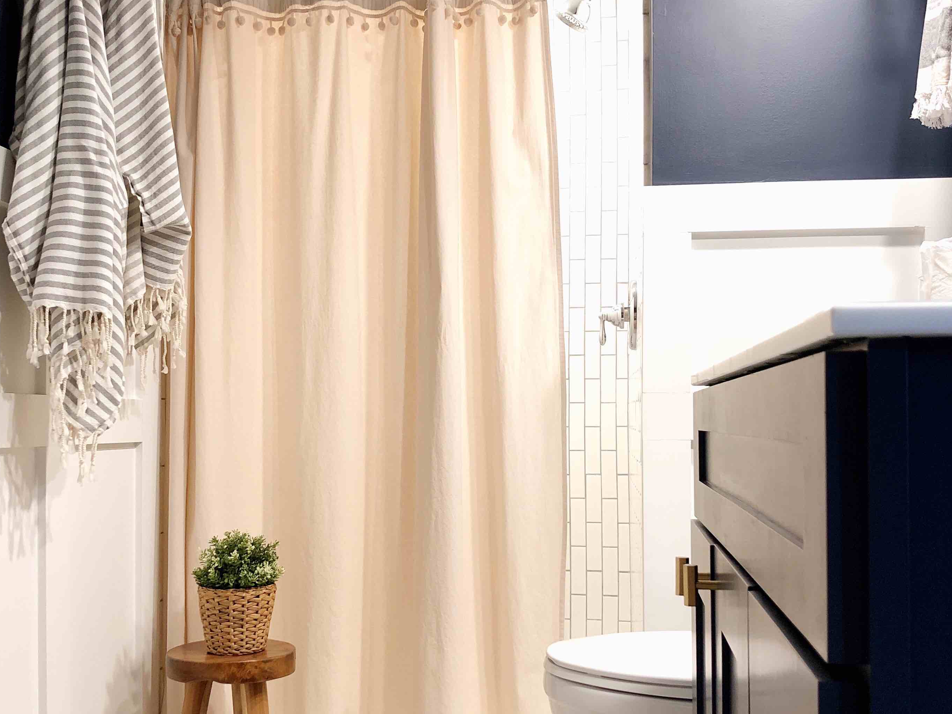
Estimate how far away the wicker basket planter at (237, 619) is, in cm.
199.9
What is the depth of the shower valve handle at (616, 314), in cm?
240.6
